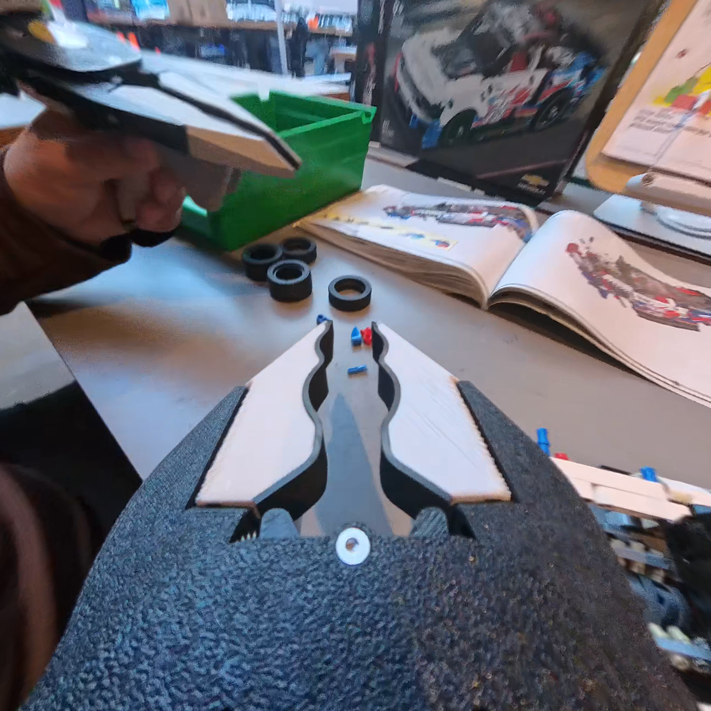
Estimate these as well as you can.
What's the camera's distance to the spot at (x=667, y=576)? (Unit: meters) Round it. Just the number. 0.13
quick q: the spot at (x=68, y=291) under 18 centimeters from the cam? no
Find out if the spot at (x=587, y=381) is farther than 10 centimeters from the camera yes
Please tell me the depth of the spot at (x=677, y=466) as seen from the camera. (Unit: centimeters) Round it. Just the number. 20
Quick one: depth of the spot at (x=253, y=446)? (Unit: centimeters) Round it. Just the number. 7
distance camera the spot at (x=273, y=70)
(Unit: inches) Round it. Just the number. 108
